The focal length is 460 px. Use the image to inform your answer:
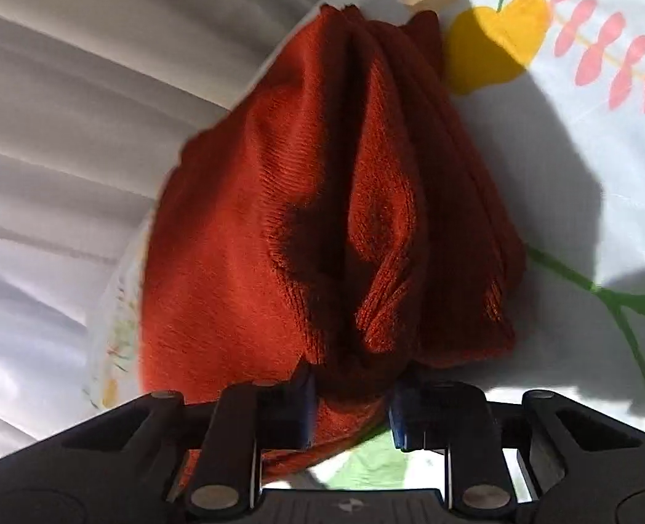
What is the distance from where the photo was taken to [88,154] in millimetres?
497

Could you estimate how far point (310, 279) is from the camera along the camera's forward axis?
131 millimetres

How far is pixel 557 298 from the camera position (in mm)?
137

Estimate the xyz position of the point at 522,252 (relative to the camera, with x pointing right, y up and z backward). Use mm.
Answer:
(64, 3, -139)

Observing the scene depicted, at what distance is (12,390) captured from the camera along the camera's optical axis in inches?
28.24

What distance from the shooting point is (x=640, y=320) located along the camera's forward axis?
112 mm

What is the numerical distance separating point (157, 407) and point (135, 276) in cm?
52.1

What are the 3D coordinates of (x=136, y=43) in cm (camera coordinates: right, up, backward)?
(-17.8, 20.3, -37.4)

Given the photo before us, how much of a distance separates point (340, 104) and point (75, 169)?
0.463m

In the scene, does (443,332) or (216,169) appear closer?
(443,332)

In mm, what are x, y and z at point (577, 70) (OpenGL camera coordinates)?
(97, 74, -146)

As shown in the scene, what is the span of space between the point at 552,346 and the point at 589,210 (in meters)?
0.047

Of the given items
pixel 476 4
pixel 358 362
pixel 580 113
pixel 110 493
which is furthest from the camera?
pixel 476 4

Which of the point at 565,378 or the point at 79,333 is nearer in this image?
the point at 565,378

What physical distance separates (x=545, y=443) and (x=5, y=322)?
2.999 feet

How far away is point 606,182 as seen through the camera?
130 millimetres

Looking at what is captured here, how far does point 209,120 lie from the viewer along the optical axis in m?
0.505

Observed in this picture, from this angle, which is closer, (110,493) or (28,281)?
(110,493)

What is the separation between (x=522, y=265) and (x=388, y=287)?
5.3cm

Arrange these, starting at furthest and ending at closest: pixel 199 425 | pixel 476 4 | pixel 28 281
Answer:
pixel 28 281
pixel 476 4
pixel 199 425

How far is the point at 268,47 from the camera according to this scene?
442 millimetres

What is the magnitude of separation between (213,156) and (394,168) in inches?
6.48

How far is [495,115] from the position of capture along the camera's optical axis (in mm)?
175
